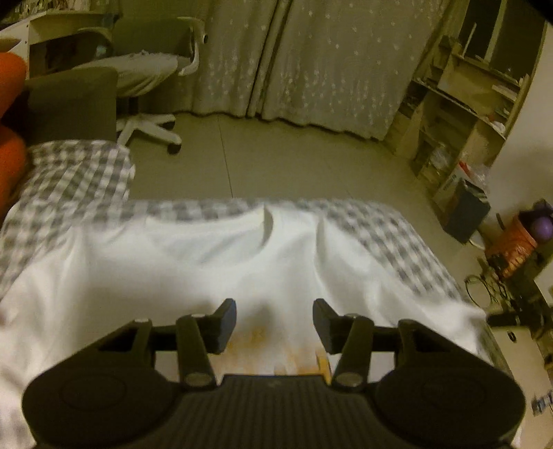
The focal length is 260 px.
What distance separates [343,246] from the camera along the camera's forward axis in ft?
0.901

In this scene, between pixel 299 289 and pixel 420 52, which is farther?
pixel 420 52

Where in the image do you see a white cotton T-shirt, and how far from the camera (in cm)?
(180, 263), 22.7 cm

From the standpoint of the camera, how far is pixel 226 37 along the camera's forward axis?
3.672 feet

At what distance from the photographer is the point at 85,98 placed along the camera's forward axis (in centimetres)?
28.9

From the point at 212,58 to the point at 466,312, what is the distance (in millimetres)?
1618

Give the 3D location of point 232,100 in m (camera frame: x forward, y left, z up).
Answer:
(1.438, 0.256, 0.909)

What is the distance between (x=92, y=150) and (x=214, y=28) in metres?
1.282

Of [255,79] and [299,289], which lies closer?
[299,289]

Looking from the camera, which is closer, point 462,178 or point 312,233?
point 312,233

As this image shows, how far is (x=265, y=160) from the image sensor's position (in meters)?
1.239

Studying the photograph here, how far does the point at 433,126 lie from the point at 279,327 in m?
2.252

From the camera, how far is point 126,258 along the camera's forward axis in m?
0.212

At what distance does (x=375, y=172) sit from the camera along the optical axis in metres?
1.527

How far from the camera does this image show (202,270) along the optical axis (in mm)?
228

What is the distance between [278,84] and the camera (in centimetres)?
139.6

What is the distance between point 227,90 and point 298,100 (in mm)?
467

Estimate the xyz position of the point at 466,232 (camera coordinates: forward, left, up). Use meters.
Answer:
(1.159, -1.091, 0.067)
